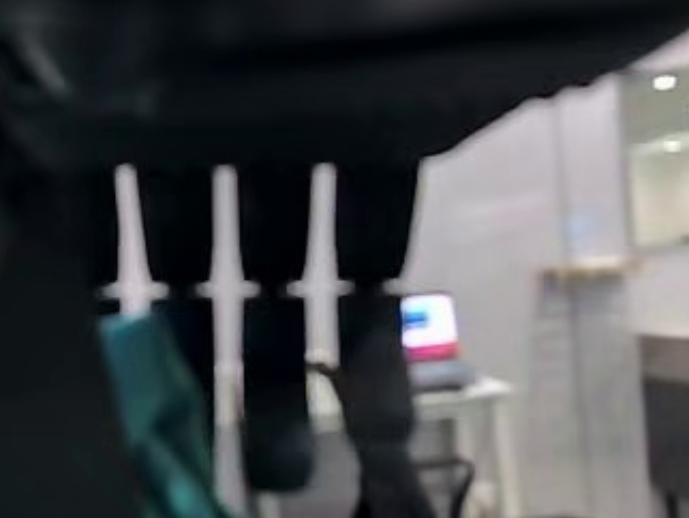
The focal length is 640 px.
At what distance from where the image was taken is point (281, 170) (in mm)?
98

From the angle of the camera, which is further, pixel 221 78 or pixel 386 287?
pixel 386 287

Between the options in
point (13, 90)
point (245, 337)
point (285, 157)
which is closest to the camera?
point (13, 90)

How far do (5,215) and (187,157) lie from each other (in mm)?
23

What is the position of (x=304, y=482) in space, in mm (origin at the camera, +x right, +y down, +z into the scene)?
(-7, 42, 118)

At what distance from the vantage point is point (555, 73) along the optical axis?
68 millimetres

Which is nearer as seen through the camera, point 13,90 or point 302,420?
point 13,90

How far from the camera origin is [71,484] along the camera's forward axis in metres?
0.069

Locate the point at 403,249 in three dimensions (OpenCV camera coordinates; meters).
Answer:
(0.011, -0.002, 0.126)

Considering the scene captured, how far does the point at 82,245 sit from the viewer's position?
0.077 m

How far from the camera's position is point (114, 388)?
7.6cm

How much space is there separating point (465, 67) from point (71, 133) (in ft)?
0.129

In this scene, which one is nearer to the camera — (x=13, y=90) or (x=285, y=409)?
(x=13, y=90)

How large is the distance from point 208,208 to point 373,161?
0.031 m

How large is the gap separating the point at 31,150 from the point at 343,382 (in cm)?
8.0

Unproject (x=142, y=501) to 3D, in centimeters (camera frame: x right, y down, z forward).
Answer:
(-2.8, 3.4, 8.5)

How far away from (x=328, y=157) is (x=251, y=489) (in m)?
0.063

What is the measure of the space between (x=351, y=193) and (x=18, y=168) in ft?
0.202

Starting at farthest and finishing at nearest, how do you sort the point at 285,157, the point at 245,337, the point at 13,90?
the point at 245,337, the point at 285,157, the point at 13,90

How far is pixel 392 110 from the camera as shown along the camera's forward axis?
0.069 metres

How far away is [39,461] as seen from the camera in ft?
0.215

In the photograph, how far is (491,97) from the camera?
0.232ft

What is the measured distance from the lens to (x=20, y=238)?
6.2 cm
